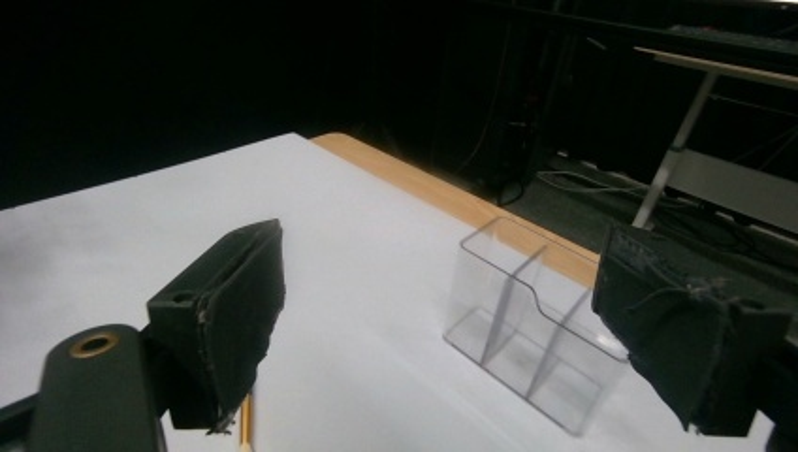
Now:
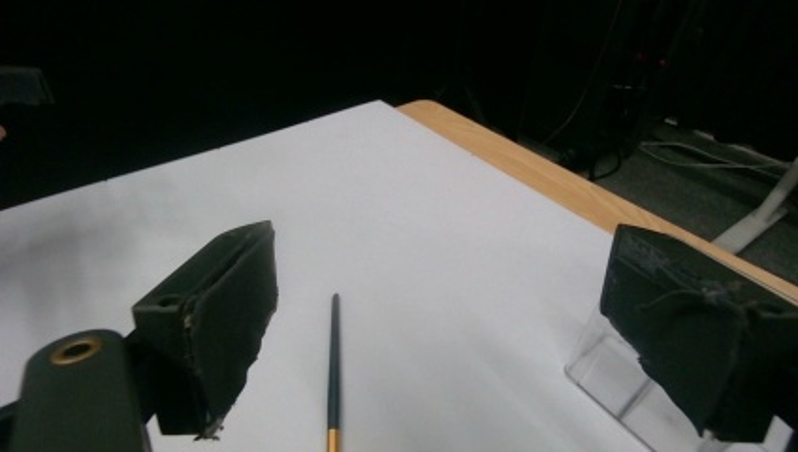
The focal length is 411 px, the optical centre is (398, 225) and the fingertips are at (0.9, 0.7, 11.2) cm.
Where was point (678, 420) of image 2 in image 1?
[526, 362]
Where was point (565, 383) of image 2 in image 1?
[443, 345]
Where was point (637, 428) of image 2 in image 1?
[496, 373]
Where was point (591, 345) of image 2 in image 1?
[464, 315]
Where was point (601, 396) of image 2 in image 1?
[470, 352]
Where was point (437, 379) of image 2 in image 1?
[341, 354]
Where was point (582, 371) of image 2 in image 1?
[458, 335]
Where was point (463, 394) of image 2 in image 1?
[363, 362]
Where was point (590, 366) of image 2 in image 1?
[464, 331]
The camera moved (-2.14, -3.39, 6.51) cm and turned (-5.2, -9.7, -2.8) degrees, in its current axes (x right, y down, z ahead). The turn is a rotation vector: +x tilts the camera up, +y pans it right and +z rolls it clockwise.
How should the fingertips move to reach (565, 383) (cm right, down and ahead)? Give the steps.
Match in image 1: (443, 345)
Lens distortion: small
Without the rotation = (443, 345) rotated by (5.2, 9.7, 2.8) degrees = (508, 312)
Shift in y = 312 - 383 = -71 px
Pixels from centre = 312 - 225 = 87 px
Depth = (focal length × move down - pixels from centre × move ahead) / shift = (411 × (-3.39) - 87 × 6.51) / (-71) = (-1393.29 - 566.37) / (-71) = -1959.66 / (-71) = 27.6 cm
Right of the camera = (x - centre x) × depth / focal length = (565 - 398) × 27.6 / 411 = 11.2 cm
Down from the camera = (y - centre y) × depth / focal length = (383 - 225) × 27.6 / 411 = 10.6 cm
From the fingertips = (right, down, depth) - fingertips = (11.2, 10.6, 27.6) - (0.9, 0.7, 11.2) = (10.3, 9.9, 16.4) cm
Is that point where the fingertips would close? no
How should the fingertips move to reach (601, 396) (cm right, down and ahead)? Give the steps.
Match in image 1: (470, 352)
Lens distortion: small
Without the rotation = (470, 352) rotated by (5.2, 9.7, 2.8) degrees = (536, 322)
Shift in y = 322 - 396 = -74 px
Pixels from centre = 322 - 225 = 97 px
Depth = (focal length × move down - pixels from centre × move ahead) / shift = (411 × (-3.39) - 97 × 6.51) / (-74) = (-1393.29 - 631.47) / (-74) = -2024.76 / (-74) = 27.4 cm
Right of the camera ≈ 13.6 cm
Down from the camera ≈ 11.5 cm
From the fingertips = (right, down, depth) - fingertips = (13.6, 11.5, 27.4) - (0.9, 0.7, 11.2) = (12.7, 10.8, 16.2) cm
Is that point where the fingertips would close? no
